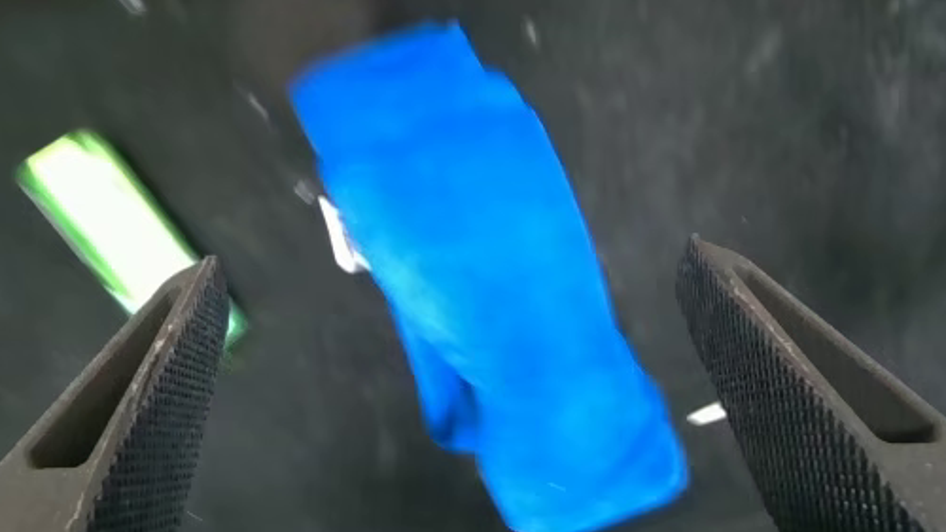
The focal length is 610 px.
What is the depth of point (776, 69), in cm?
30.1
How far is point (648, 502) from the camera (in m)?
0.237
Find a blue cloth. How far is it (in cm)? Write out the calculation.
Position in the image: (445, 180)
Opposite edges: (383, 39), (595, 529)
Span in the image = √((595 − 383)² + (529 − 39)²) = 534 px
Real span ≈ 20.1 cm
Depth = focal length × real span / span in the image = 610 × 20.1 / 534 = 23.0 cm
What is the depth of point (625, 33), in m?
0.274
